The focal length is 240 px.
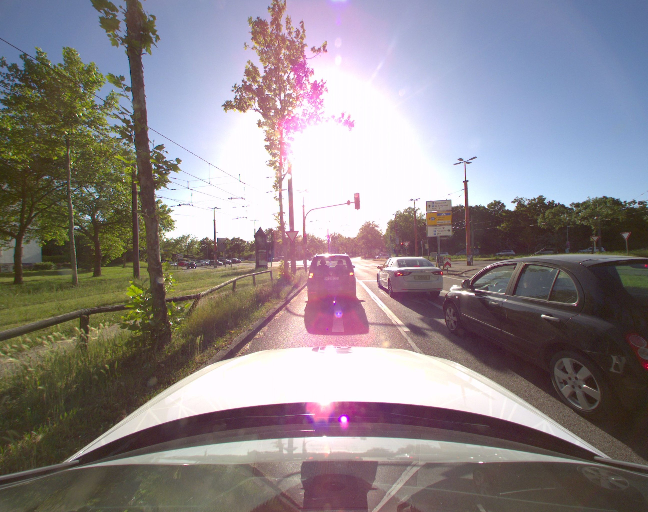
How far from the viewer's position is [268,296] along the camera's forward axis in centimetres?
822

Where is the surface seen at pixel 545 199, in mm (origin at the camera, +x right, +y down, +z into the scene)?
(54199, -13630, 60432)

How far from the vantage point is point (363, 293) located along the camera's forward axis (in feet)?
32.4

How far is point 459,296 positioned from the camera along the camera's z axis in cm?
441

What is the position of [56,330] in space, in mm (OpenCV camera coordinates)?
(-5756, 1574, 5125)

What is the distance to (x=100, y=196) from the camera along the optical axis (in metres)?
27.3

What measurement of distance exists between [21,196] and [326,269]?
31711 millimetres

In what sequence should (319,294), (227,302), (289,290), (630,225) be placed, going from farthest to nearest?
(630,225)
(289,290)
(319,294)
(227,302)

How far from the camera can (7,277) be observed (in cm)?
2598

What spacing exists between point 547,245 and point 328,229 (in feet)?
185

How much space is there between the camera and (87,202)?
28.4 metres

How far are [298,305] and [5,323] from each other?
23.0 feet

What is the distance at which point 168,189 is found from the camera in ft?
12.4

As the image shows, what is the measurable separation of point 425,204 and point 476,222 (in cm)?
4692

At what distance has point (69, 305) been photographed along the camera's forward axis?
771 centimetres

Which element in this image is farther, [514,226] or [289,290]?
[514,226]

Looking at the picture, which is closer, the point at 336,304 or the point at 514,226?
the point at 336,304

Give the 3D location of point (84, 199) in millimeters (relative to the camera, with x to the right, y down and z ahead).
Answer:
(-23763, -5321, 23650)

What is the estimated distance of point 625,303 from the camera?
7.23 feet

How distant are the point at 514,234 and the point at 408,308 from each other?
233ft

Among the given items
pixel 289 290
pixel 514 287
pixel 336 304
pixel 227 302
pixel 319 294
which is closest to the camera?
pixel 514 287

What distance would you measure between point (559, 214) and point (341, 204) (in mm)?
46466

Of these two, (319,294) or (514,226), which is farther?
(514,226)
